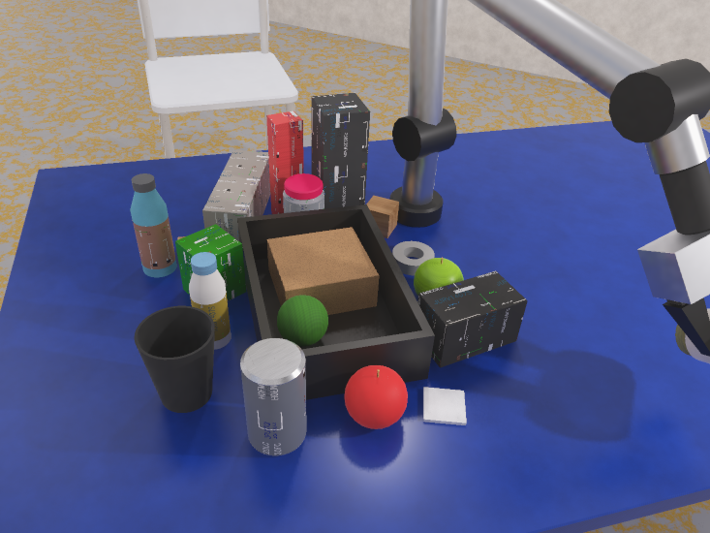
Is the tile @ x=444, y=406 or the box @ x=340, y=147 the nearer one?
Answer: the tile
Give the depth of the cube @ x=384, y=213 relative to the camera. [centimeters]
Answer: 99.1 cm
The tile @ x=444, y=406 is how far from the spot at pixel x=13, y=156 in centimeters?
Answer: 233.7 cm
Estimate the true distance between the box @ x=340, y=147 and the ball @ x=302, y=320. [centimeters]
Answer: 31.4 cm
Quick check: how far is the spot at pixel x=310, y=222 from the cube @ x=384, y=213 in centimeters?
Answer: 12.9 cm
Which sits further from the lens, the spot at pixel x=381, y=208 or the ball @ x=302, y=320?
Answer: the spot at pixel x=381, y=208
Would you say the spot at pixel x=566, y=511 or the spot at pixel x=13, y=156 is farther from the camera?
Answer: the spot at pixel x=13, y=156
